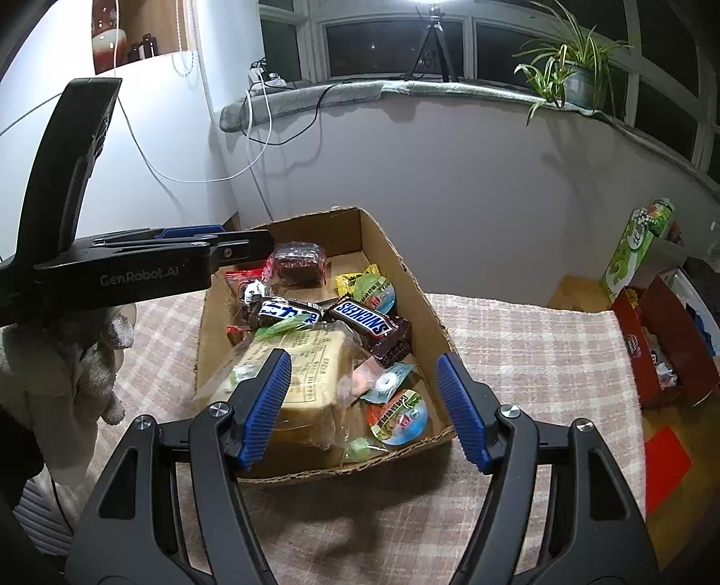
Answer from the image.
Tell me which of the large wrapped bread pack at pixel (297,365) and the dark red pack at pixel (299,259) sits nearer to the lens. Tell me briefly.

The large wrapped bread pack.

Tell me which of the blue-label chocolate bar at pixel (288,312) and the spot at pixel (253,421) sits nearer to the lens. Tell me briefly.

The spot at pixel (253,421).

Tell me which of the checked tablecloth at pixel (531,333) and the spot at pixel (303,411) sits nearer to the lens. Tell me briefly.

The spot at pixel (303,411).

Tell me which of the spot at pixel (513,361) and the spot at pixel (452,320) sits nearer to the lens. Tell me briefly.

The spot at pixel (513,361).

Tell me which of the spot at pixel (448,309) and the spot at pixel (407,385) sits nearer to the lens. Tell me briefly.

The spot at pixel (407,385).

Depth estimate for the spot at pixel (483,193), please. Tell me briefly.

About 54.4 cm.

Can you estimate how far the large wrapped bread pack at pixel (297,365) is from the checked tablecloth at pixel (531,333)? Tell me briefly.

Somewhere around 21.8 cm.

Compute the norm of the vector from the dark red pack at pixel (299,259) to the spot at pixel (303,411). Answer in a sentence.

That's roughly 18.0 cm.

